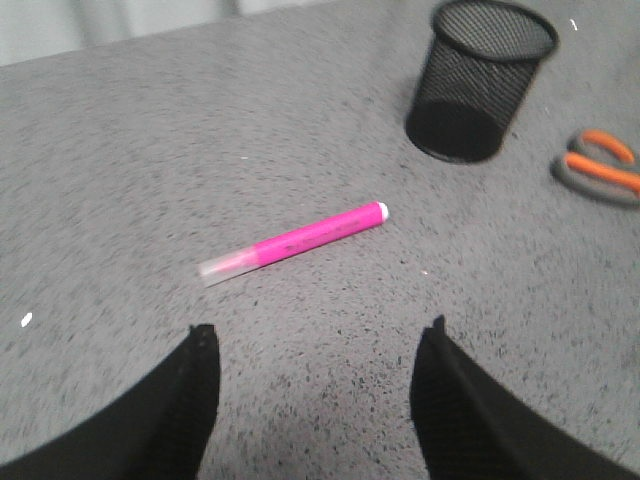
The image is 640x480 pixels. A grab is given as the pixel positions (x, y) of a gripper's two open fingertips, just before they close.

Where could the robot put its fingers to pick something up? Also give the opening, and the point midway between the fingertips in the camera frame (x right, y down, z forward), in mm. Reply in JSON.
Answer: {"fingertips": [[289, 225], [310, 265]], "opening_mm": 35, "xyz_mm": [-14, 16, 323]}

